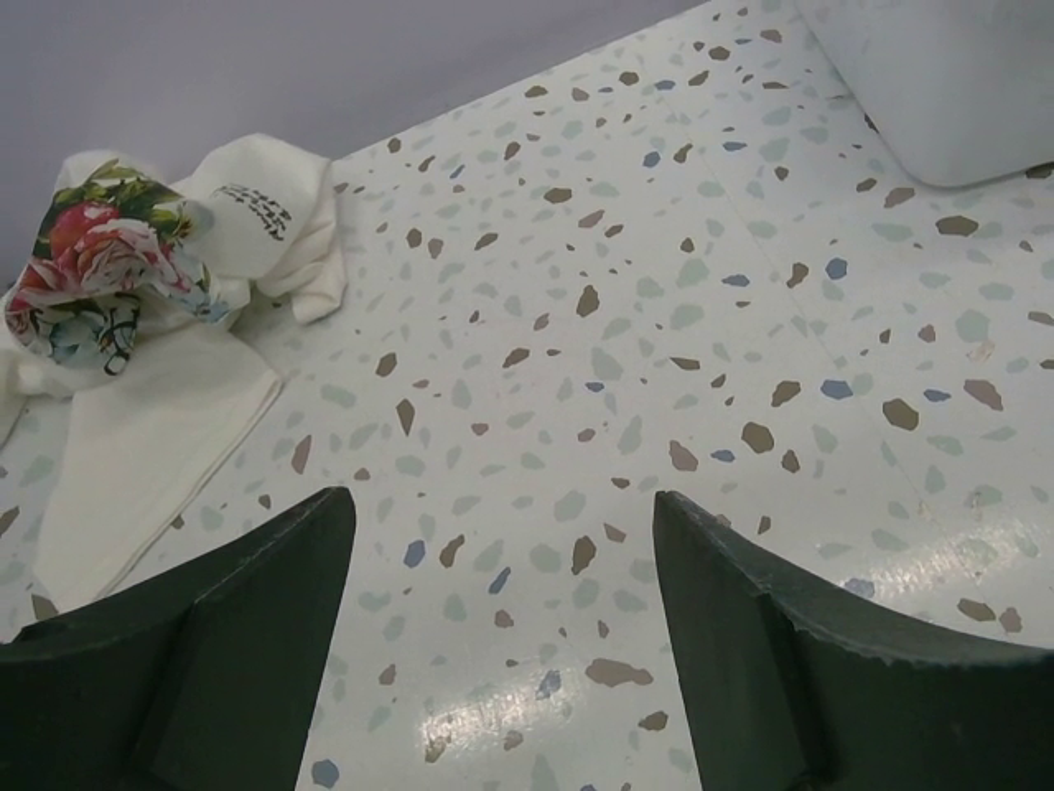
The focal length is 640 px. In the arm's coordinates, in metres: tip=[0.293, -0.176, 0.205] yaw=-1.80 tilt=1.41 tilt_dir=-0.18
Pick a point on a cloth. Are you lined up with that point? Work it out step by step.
Cloth: pixel (144, 267)
Where the gripper would land if it went straight down: (629, 656)
Gap right in the picture ≈ -0.255 m
Gap up in the picture ≈ 0.213 m
Picture right, in the arm's axes = (cos(yaw), sin(yaw)) = (cos(-1.80), sin(-1.80)) = (-0.227, -0.974)
Picture up, in the arm's axes = (-sin(yaw), cos(yaw)) = (0.974, -0.227)
Move = gap right × picture right + gap up × picture up = -0.255 × (-0.227, -0.974) + 0.213 × (0.974, -0.227) = (0.265, 0.200) m
Target = tip + move = (0.293, -0.176) + (0.265, 0.200) = (0.558, 0.024) m
Distance to move = √(0.265² + 0.200²) = 0.332 m
Lined up (within 0.02 m)? 0.332 ≥ 0.02, so no
